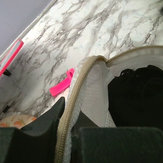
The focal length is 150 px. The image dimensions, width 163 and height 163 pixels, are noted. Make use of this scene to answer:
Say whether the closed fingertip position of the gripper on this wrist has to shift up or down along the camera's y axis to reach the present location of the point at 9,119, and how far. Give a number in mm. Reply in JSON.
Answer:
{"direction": "down", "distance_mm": 92}

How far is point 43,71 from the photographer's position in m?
0.474

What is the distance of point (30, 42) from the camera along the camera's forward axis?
1.833ft

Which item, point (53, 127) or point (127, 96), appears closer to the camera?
point (53, 127)

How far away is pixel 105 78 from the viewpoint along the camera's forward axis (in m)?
0.195

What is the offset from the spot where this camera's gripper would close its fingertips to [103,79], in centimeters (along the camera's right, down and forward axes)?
(4.3, -2.3, 4.2)

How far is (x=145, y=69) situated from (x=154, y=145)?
0.216m

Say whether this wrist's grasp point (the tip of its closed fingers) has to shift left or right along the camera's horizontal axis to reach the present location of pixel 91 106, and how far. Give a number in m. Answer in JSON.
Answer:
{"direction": "right", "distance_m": 0.026}

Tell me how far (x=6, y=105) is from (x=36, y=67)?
0.166m

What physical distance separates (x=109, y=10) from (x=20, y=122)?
0.426 metres

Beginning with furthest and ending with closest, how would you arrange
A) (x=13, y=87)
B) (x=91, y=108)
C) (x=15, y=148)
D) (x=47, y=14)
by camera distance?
(x=47, y=14), (x=13, y=87), (x=91, y=108), (x=15, y=148)

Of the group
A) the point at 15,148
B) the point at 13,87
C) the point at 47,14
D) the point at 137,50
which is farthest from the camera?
the point at 47,14

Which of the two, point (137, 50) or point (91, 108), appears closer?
point (91, 108)

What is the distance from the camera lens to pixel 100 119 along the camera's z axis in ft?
0.592

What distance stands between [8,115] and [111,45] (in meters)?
0.385

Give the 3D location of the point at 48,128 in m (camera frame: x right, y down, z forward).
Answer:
(-0.016, 0.024, 0.072)

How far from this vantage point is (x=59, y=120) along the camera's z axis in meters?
0.089

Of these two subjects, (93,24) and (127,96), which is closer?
(127,96)

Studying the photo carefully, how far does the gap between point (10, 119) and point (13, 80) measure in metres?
0.154

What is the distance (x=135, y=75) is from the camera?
0.782ft

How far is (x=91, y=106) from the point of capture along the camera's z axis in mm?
161

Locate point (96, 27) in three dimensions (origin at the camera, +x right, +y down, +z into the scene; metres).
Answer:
(0.043, -0.164, 0.453)

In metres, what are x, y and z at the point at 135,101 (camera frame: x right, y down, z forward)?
(0.089, 0.034, 0.248)

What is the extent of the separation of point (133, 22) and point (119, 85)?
24.5 cm

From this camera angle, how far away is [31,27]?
0.597 meters

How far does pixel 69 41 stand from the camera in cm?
47.7

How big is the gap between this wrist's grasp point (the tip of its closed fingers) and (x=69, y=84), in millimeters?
259
